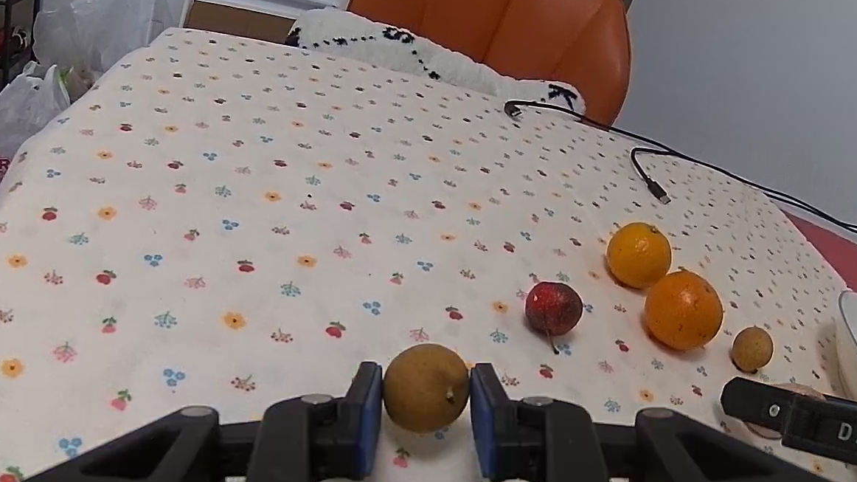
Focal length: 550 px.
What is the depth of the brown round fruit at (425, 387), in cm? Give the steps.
Real size: about 2.6 cm
Edges: (425, 344), (425, 432)
Size in the image = 432 - 344 = 88 px
Depth = focal length * real size / size in the image = 550 * 2.6 / 88 = 16.2 cm
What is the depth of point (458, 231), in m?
0.291
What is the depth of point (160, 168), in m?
0.243
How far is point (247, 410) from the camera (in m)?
0.161
